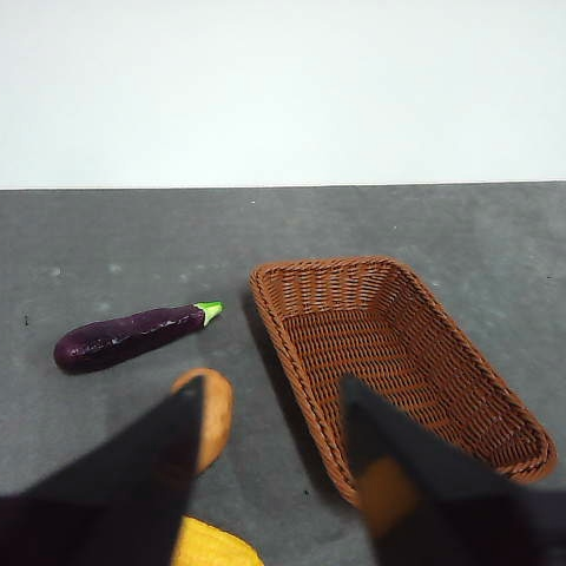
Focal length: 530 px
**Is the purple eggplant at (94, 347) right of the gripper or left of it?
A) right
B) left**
B)

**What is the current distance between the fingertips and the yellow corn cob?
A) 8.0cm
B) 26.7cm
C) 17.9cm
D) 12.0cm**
B)

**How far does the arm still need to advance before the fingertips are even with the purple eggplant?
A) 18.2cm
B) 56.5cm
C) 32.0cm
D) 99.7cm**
C)

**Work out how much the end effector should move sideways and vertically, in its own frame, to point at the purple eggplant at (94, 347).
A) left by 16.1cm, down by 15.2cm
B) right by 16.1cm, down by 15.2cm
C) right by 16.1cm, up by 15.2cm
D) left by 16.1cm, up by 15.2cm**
A)

